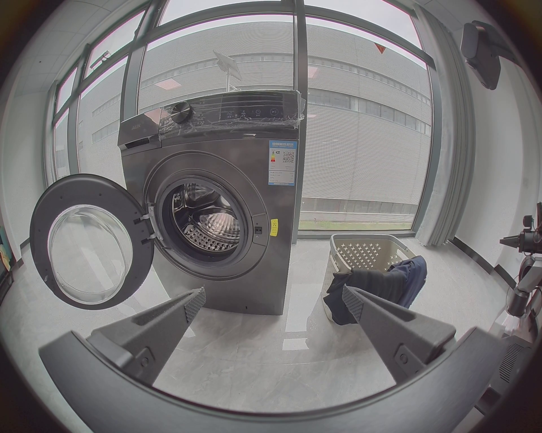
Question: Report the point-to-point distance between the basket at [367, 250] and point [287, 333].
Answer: Just about 55.2 cm.

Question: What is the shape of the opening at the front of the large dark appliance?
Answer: The opening is round.

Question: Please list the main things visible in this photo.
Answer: The photo shows a washing machine, a basket holding dark fabric, large windows, a curtain and two gripper fingers.

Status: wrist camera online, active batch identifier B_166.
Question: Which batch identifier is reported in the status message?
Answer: The reported batch identifier is B_166.

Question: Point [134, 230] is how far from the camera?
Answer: Maybe 37.1 cm.

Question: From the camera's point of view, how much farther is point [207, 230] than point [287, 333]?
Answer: 15.3 cm more distance.

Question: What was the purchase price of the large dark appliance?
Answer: The photo cannot show this.

